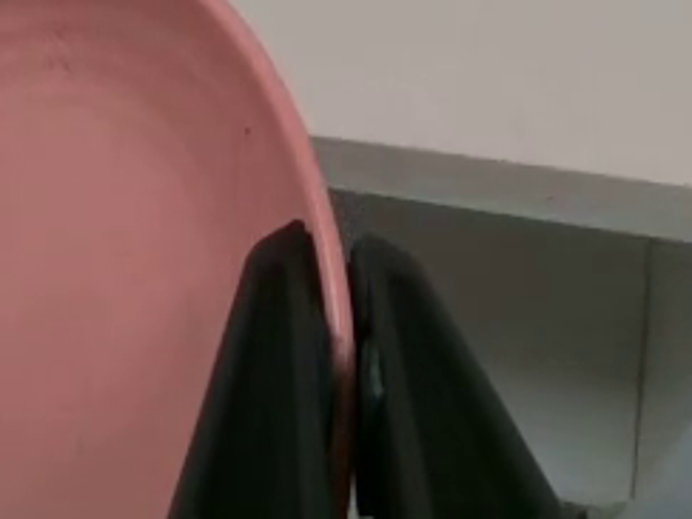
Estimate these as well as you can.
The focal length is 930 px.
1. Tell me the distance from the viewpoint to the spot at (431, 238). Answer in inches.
~27 in
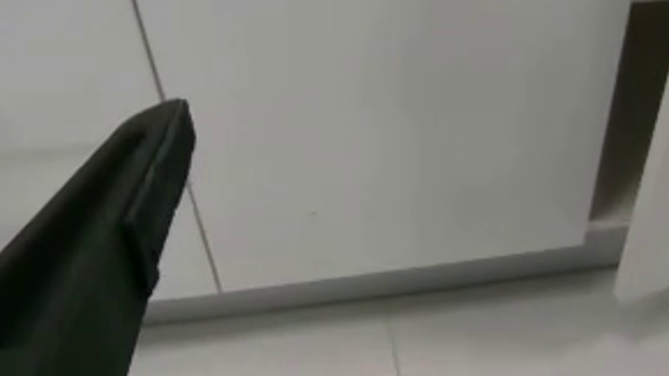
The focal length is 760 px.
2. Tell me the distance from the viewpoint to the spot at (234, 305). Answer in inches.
~34 in
